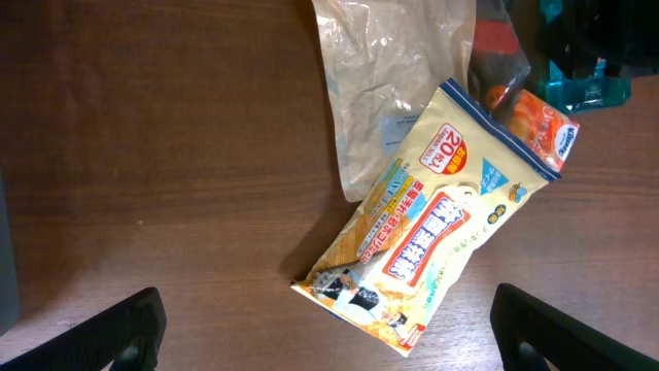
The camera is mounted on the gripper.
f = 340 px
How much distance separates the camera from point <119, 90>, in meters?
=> about 0.276 meters
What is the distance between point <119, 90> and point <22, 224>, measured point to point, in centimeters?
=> about 13.5 centimeters
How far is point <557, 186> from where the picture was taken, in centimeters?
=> about 35.3 centimeters
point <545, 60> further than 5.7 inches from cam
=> yes
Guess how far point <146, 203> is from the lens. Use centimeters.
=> about 28.6 centimeters
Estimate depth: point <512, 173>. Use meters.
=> about 0.286 meters
